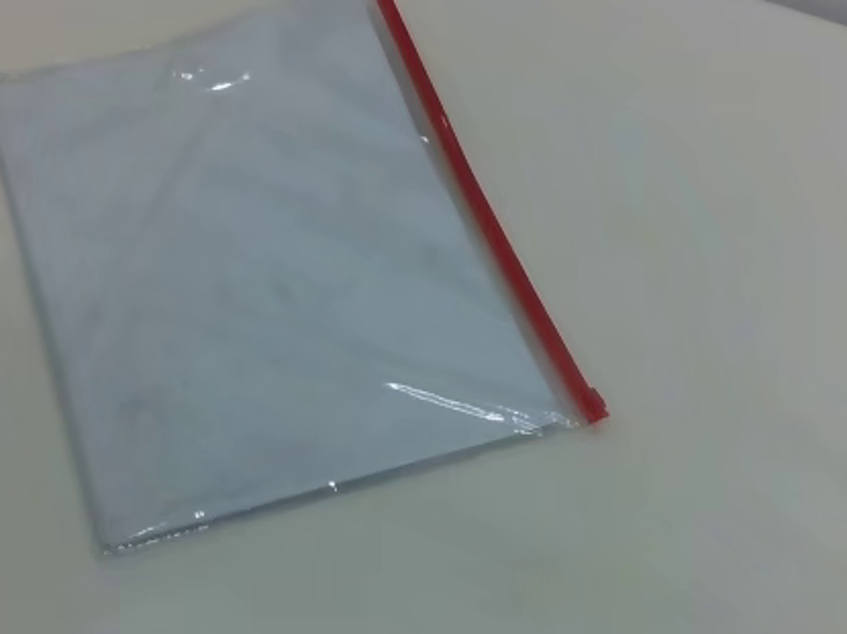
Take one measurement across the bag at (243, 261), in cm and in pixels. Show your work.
True span: about 23.1 cm
Edges: (40, 317), (485, 196)
Apparent span = sqrt((485 - 40)^2 + (317 - 196)^2) = 461 px
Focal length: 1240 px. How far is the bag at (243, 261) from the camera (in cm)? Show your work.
Distance from the camera = focal length * true span / apparent span = 1240 * 23.1 / 461 = 62.1 cm
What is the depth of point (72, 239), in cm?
62.1
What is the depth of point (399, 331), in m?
0.594
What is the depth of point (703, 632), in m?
0.513
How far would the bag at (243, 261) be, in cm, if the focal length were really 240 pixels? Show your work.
Distance from the camera = focal length * true span / apparent span = 240 * 23.1 / 461 = 12.0 cm
